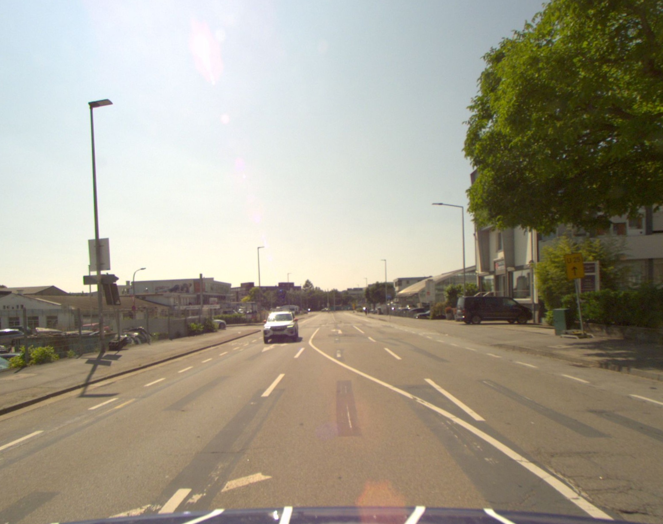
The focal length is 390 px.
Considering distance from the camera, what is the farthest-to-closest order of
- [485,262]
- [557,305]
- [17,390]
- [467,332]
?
[485,262]
[557,305]
[467,332]
[17,390]

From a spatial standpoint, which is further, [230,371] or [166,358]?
[166,358]

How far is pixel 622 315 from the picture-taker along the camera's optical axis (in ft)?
44.6

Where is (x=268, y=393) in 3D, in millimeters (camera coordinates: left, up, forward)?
(1285, -2608, 7392)

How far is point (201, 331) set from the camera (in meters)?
24.7

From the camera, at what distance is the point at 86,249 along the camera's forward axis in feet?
44.6

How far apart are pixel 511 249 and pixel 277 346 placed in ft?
73.0

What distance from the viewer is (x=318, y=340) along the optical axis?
1954 centimetres

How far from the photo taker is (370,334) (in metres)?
23.0

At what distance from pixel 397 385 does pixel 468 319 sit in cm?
2154

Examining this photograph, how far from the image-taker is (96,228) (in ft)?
44.7

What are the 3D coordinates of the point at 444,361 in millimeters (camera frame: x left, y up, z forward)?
(-3178, -2910, 11397)

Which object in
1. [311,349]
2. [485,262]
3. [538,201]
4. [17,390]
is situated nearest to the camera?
[17,390]

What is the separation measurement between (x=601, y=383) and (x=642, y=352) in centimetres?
436

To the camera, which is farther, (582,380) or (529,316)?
(529,316)

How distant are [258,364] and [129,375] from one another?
12.0 ft

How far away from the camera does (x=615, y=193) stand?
12.6 m

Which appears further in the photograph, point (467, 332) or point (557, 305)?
point (557, 305)

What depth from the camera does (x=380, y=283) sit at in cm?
8019

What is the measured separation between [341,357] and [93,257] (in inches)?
385

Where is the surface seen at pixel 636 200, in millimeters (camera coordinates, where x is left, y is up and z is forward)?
(-8434, 1613, 12358)

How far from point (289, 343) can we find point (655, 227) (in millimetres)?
26707

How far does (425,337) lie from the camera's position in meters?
20.9
